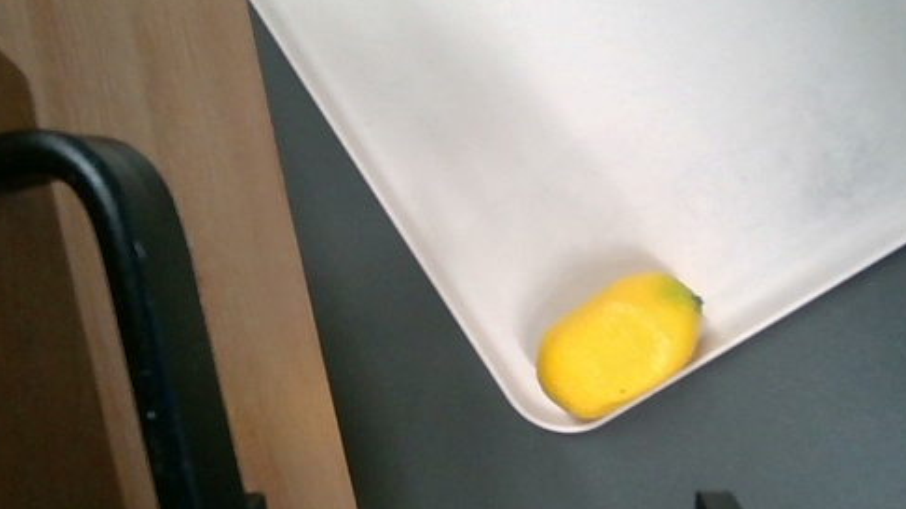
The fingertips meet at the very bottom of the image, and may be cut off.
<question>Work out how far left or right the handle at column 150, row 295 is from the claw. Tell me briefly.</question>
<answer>Best guess: 44 millimetres left.</answer>
